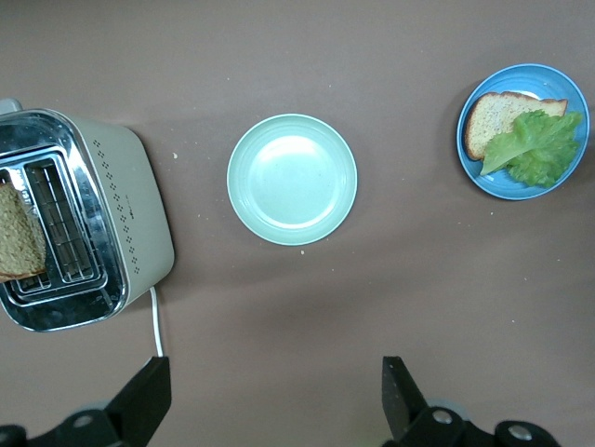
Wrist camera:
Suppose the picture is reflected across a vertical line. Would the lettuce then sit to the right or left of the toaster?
left
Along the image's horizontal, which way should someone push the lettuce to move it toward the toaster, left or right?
left
